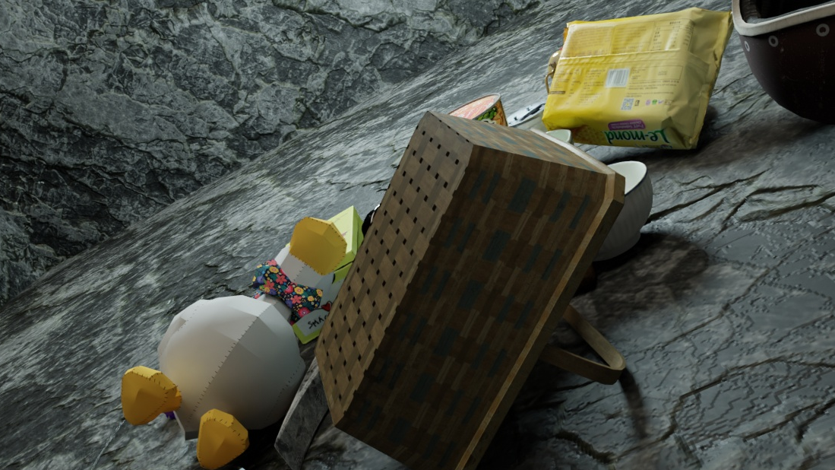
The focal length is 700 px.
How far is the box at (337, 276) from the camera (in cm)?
93.6
